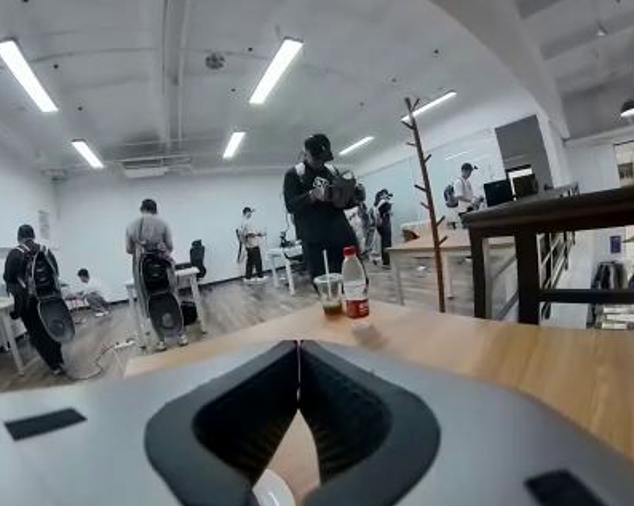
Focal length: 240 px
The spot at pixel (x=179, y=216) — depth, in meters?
Roughly 4.930 m.
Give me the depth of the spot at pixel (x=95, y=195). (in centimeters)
Roughly 396.0 cm.
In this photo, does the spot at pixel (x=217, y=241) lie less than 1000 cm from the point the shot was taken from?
Yes.
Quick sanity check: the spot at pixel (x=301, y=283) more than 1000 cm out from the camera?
No.
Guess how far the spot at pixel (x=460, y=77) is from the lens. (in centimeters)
Roughly 396.2 cm.
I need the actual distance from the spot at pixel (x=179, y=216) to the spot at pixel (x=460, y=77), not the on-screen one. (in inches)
Roughly 274.1 in.
